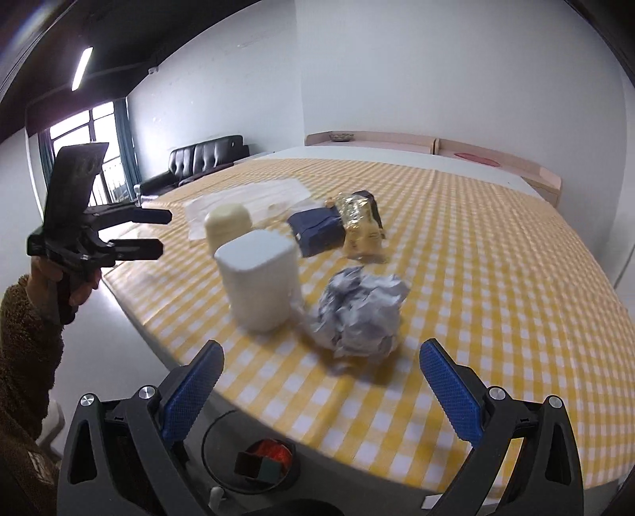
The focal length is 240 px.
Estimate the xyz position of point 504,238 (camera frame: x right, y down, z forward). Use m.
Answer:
(0.310, -0.060, 0.325)

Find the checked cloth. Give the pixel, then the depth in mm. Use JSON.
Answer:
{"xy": [496, 278], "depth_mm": 241}

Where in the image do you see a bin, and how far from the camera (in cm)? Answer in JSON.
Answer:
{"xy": [254, 461], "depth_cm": 61.7}

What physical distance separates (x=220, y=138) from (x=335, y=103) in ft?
4.873

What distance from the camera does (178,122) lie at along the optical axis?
8.839 ft

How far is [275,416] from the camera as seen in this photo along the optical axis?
133mm

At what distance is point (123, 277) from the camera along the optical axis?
0.900ft

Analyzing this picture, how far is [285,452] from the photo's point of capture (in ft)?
2.247

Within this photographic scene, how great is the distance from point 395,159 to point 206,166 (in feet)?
7.961

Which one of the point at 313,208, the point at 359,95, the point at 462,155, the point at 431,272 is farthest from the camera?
the point at 359,95

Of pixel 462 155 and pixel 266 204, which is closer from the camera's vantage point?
pixel 266 204

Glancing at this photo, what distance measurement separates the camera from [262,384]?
0.500ft

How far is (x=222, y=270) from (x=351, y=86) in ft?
5.910

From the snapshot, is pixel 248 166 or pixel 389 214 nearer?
pixel 389 214

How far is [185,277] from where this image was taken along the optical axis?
10.33 inches

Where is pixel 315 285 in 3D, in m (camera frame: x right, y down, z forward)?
(-0.004, 0.012, 0.238)

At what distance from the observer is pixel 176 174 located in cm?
281.9

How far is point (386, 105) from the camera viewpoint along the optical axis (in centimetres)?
133.6

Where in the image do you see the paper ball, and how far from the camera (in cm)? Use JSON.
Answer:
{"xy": [359, 314], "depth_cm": 13.8}

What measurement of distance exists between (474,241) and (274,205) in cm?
31.2
